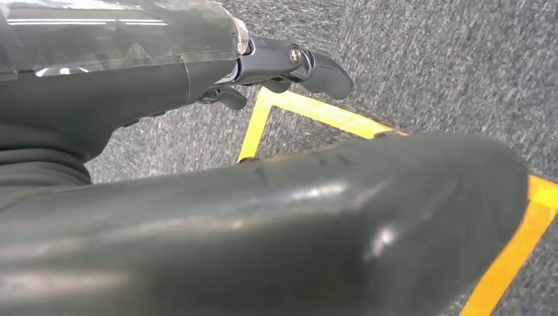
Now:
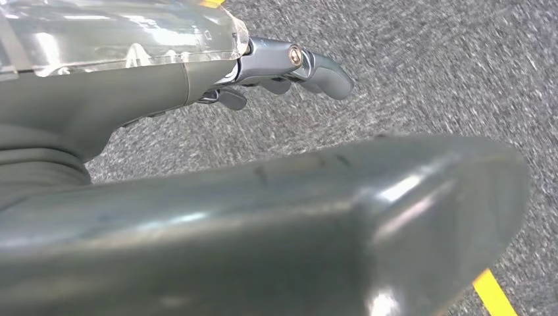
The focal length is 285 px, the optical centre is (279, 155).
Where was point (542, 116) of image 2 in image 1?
out of view
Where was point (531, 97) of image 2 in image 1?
out of view
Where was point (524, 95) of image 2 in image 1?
out of view
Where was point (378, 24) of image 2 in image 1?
out of view
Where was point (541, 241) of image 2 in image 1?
out of view
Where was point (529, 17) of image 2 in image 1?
out of view
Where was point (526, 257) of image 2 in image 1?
out of view
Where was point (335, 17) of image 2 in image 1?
out of view
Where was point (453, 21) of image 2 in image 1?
out of view
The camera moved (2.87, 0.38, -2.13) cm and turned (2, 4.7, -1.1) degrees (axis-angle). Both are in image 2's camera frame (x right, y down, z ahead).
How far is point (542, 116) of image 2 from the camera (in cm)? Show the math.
In image 1: out of view, so can't triangulate
Depth by eye ≈ 37.8 cm
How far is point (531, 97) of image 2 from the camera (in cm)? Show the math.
In image 1: out of view, so can't triangulate
Depth by eye ≈ 37.9 cm
